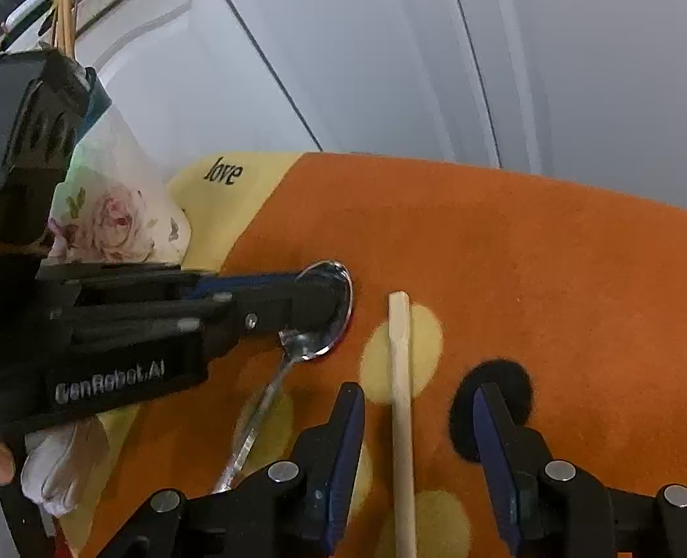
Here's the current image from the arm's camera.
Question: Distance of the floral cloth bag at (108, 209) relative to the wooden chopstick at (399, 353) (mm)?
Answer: Best guess: 189mm.

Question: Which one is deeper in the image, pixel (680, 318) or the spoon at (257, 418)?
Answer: The spoon at (257, 418) is the farther one.

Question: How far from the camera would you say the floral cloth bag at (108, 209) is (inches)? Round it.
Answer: I'd estimate 8in.

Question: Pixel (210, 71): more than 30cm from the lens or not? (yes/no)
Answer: Yes.

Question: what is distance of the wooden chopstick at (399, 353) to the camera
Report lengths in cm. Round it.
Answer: The camera is 15cm from the wooden chopstick at (399, 353).

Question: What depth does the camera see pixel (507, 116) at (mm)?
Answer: About 545mm.

